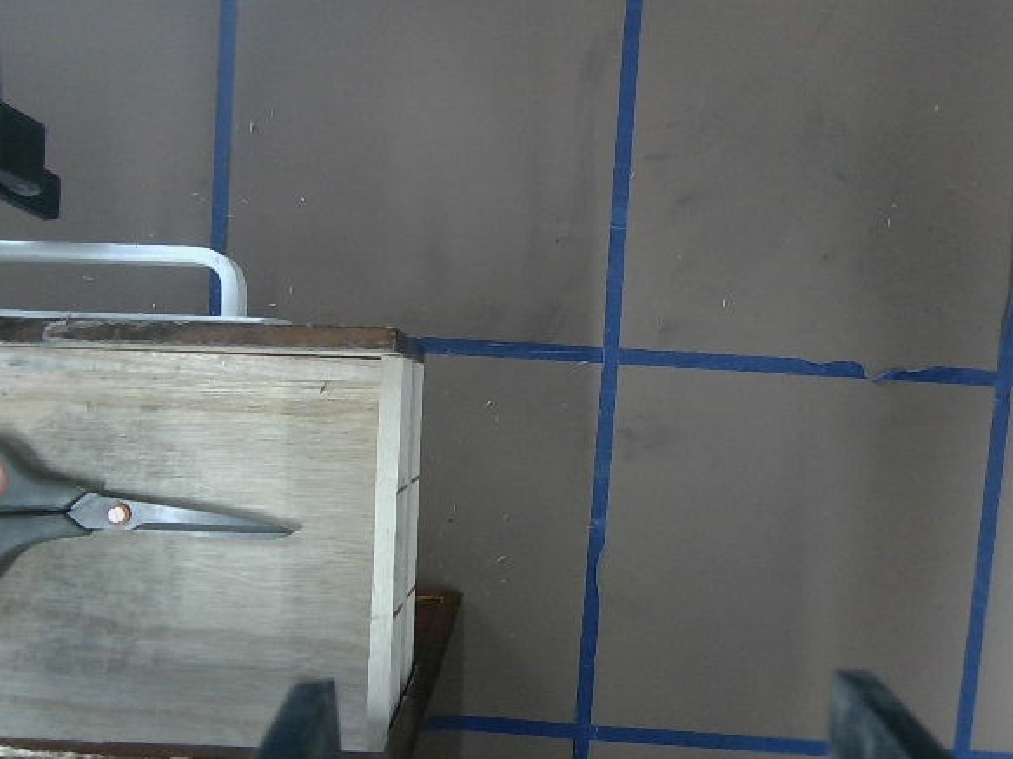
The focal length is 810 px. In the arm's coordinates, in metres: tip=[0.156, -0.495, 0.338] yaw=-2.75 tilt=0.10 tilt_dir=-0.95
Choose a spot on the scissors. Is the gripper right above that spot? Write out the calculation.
Scissors: at (21, 509)
Where the gripper would land: (555, 492)
Offset right in the image ≈ -0.251 m
Offset up in the image ≈ 0.013 m (as if seen from straight overhead; perspective puts the point's pixel below the landing spot)
Image right, in the arm's axes = (cos(yaw), sin(yaw)) = (cos(-2.75), sin(-2.75)) = (-0.924, -0.382)
Image up, in the arm's axes = (-sin(yaw), cos(yaw)) = (0.382, -0.924)
Move = offset right * image right + offset up * image up = -0.251 * (-0.924, -0.382) + 0.013 * (0.382, -0.924) = (0.237, 0.084) m
New position = tip + move = (0.156, -0.495) + (0.237, 0.084) = (0.393, -0.411) m
Distance to move = sqrt(0.237^2 + 0.084^2) = 0.251 m
Lined up (within 0.02 m)? 0.251 >= 0.02, so no
